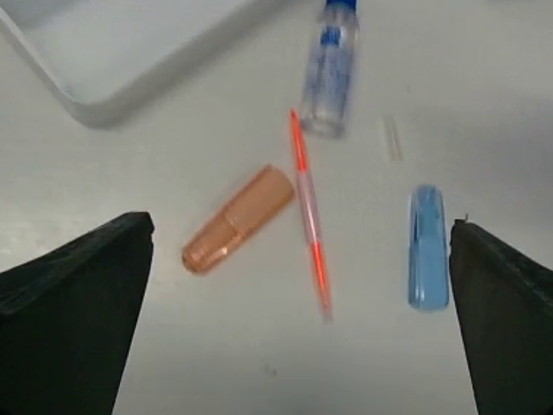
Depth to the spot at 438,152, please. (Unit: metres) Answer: 0.415
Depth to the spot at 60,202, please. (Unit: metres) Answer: 0.362
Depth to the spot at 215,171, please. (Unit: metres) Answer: 0.382
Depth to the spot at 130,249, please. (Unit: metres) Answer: 0.139
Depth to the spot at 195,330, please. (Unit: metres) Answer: 0.363
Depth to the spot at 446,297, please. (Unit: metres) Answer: 0.384
